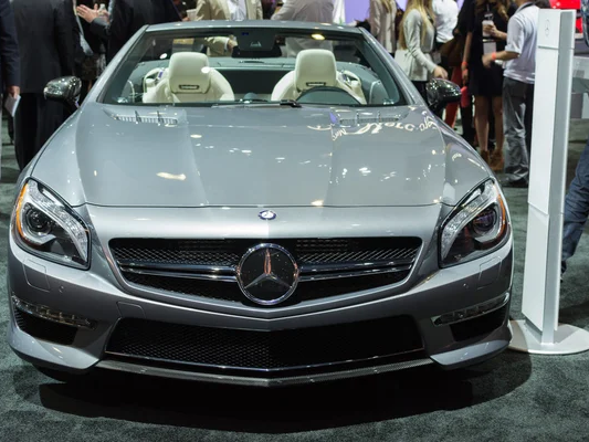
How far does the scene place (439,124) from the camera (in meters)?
3.38

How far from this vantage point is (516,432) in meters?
2.66

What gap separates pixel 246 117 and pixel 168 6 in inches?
156

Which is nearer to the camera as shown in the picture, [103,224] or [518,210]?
[103,224]

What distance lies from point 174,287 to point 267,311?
273mm

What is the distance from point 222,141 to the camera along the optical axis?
3033 millimetres

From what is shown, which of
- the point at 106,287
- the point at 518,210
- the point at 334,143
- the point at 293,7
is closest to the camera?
the point at 106,287

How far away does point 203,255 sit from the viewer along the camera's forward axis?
2535mm

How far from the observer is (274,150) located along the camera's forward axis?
2.95 metres

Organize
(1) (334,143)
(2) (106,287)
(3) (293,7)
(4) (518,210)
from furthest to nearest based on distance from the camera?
(3) (293,7) > (4) (518,210) > (1) (334,143) > (2) (106,287)

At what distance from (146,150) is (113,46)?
4239 mm

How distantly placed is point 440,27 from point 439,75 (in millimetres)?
2235

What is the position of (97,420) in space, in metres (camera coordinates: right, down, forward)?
(-0.59, 0.60, 2.73)

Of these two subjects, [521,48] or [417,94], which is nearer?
[417,94]

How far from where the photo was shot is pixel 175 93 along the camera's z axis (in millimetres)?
3976

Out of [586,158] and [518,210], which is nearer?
[586,158]

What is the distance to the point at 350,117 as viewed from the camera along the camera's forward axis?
3.41 meters

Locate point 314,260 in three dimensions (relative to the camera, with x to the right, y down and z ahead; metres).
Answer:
(0.06, 0.11, 2.55)

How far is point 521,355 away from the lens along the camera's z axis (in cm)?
333

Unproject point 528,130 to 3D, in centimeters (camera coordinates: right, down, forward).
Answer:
(179, -69, 693)

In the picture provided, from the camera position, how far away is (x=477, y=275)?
2.67 m

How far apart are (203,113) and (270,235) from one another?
3.48 feet

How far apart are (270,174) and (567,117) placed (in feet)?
3.74
